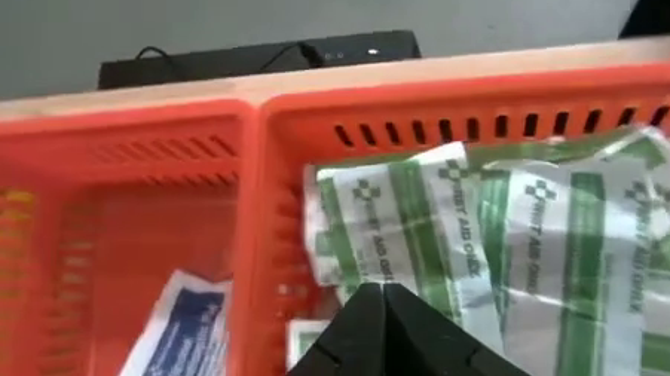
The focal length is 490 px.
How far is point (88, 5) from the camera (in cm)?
131.2
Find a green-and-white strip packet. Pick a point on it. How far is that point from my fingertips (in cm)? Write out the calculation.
Where the fingertips would meet: pixel (384, 302), depth ≈ 10.9 cm
Green-and-white strip packet: pixel (400, 204), depth ≈ 11.4 cm
Forward = object depth - fingertip depth = 11.4 - 10.9 = 0.5 cm
Right of the fingertips ≈ 0.4 cm
Down from the fingertips ≈ -2.2 cm
Straight-line distance = √(forward² + right² + down²) = √(0.5² + 0.4² + (-2.2)²) = 2.3 cm
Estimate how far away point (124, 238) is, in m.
0.195
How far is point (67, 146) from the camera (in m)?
0.156
